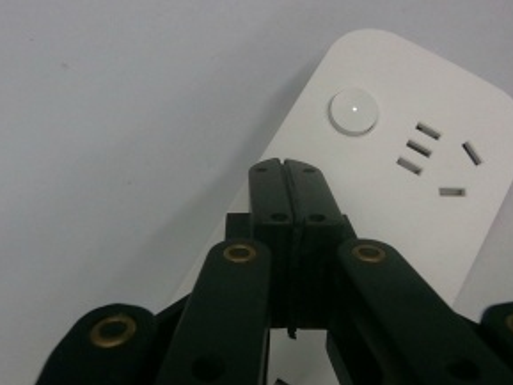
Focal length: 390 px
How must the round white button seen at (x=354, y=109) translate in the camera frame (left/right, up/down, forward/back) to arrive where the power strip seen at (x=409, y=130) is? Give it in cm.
1.7 cm to the right, 0.6 cm down and 0.0 cm forward.

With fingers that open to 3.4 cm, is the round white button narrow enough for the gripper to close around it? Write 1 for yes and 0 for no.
1

